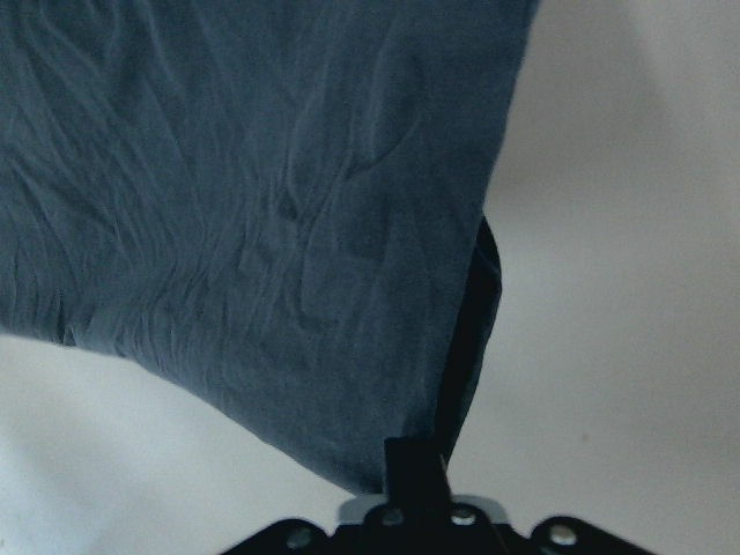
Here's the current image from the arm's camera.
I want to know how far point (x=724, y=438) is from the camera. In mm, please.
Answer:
Approximately 254 millimeters.
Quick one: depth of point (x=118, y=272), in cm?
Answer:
Approximately 31.4 centimeters.
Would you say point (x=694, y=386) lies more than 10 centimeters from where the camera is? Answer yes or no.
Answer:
Yes.
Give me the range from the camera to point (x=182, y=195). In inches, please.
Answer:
Approximately 11.3 inches.
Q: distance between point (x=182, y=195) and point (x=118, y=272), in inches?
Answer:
Approximately 2.7 inches.
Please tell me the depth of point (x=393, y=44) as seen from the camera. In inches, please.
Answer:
Approximately 8.1 inches.
